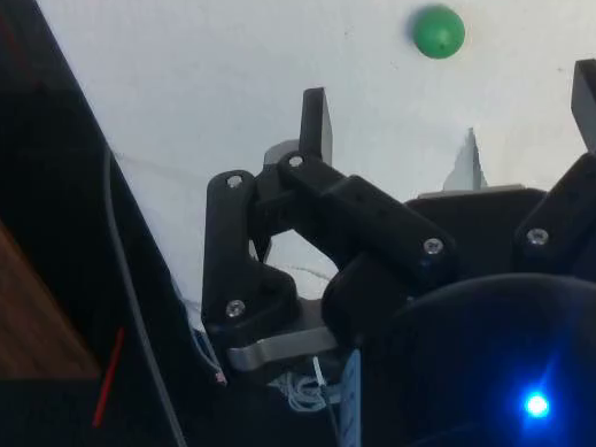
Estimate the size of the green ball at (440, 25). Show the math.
True span ≈ 4.3 cm
Endpoints: (418, 49), (455, 11)
Apparent span = √((455 − 418)² + (49 − 11)²) = 53 px
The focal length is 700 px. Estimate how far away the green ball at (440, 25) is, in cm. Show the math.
Depth = focal length × true span ÷ apparent span = 700 × 4.3 ÷ 53 = 56.8 cm
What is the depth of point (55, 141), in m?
1.569
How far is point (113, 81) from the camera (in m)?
0.665
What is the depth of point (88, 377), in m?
1.152
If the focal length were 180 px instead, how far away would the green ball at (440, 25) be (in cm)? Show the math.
Depth = focal length × true span ÷ apparent span = 180 × 4.3 ÷ 53 = 14.6 cm
